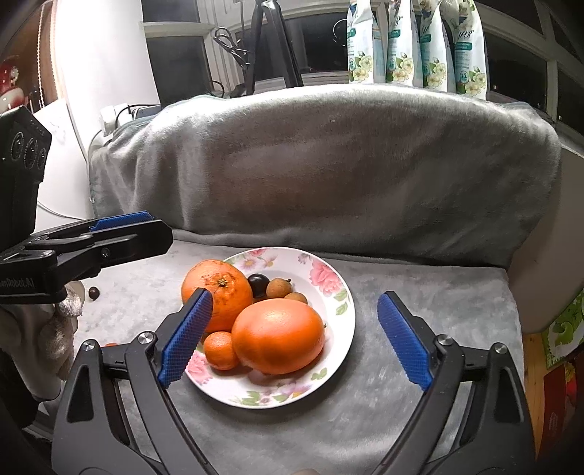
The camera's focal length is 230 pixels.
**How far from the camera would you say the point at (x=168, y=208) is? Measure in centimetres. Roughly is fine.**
35

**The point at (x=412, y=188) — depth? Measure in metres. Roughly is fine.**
0.20

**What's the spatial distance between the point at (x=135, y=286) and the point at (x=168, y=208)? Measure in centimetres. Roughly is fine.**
15

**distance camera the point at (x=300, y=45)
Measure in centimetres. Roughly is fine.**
73

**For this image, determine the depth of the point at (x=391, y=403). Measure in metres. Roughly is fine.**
0.13

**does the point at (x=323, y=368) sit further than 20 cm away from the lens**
no

